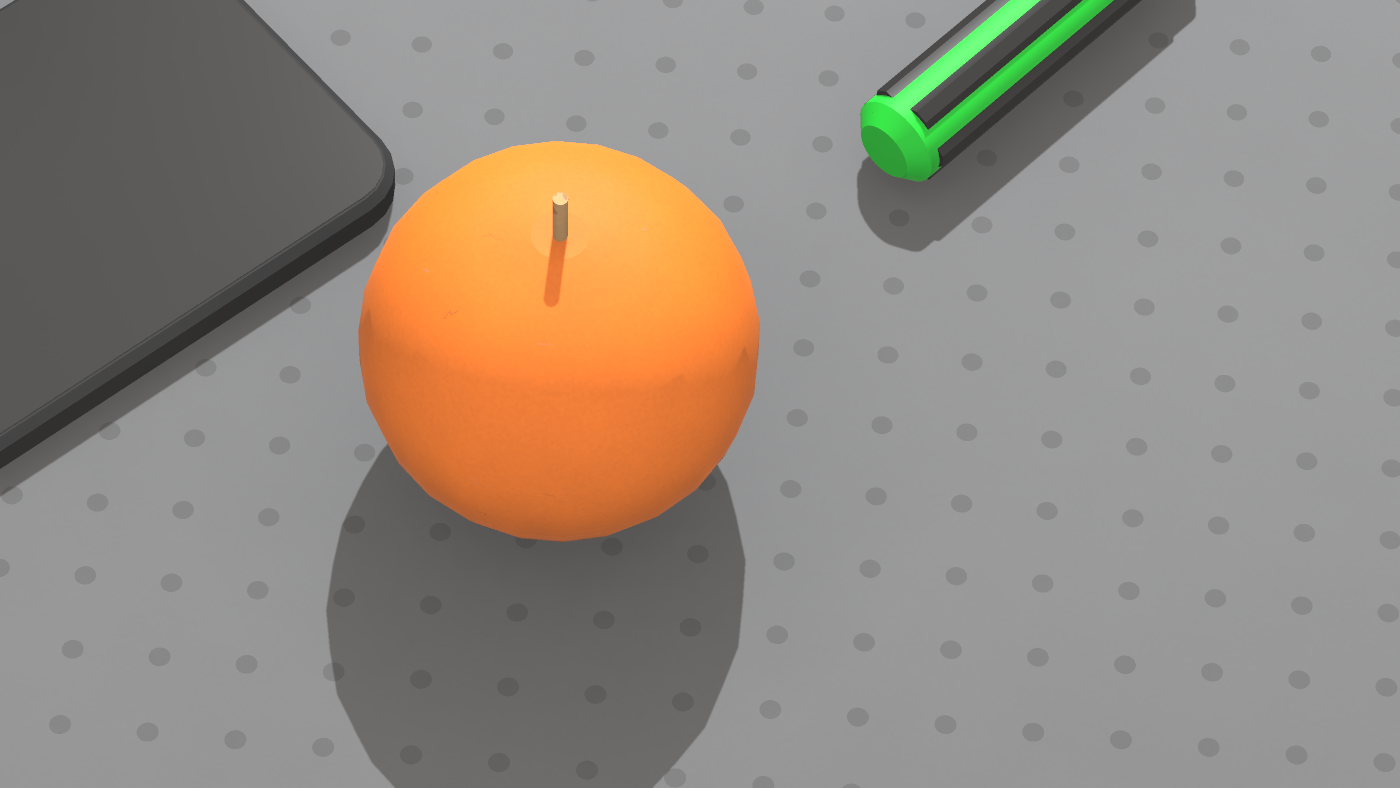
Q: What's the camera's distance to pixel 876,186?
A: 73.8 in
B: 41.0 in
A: B
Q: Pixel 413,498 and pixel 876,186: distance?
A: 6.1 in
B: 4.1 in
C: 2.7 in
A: B
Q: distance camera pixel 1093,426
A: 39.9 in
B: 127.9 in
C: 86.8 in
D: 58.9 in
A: A
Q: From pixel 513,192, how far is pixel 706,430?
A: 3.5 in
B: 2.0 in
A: B
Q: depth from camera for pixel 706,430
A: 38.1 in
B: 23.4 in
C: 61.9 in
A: A
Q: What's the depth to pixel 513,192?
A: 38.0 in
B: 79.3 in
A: A
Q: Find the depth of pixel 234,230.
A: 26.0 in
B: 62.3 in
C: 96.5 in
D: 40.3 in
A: D
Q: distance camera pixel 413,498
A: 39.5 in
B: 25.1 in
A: A
